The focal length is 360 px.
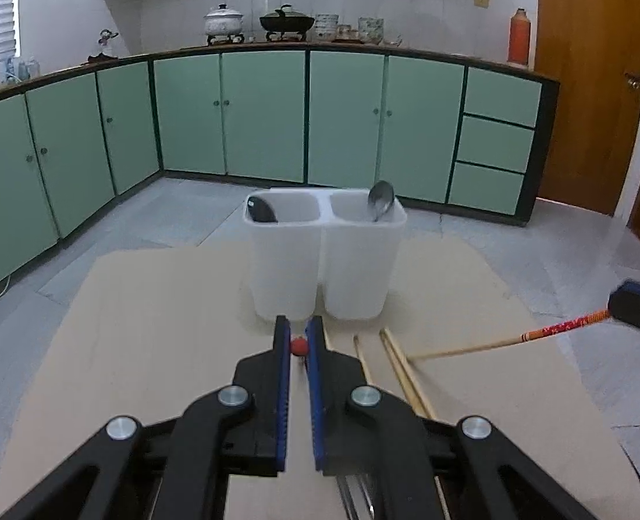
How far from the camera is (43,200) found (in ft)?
3.757

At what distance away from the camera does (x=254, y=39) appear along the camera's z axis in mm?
1921

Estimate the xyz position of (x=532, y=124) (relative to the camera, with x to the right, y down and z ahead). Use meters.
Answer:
(0.981, -0.597, 1.341)

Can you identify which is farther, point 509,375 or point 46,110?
point 46,110

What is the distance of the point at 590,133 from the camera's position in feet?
5.489

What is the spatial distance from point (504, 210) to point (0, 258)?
2.271 m

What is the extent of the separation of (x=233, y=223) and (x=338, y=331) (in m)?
1.290

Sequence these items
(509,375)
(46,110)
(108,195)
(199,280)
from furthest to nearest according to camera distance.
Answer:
1. (108,195)
2. (46,110)
3. (199,280)
4. (509,375)

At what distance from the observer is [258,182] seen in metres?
1.898

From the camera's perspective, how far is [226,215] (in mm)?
1619

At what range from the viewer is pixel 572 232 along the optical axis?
1.652 metres

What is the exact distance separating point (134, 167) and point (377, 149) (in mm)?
1303

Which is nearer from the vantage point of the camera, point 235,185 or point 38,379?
point 38,379

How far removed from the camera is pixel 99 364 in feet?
0.967

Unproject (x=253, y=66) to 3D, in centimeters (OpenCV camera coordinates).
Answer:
(-31.3, -93.3, 153.0)

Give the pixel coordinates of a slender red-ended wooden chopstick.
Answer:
[298,345]

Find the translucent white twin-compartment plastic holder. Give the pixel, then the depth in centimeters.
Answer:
(325, 260), 33.6 centimeters

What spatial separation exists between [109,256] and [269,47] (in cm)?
141.8

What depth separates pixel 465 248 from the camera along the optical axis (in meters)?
0.502
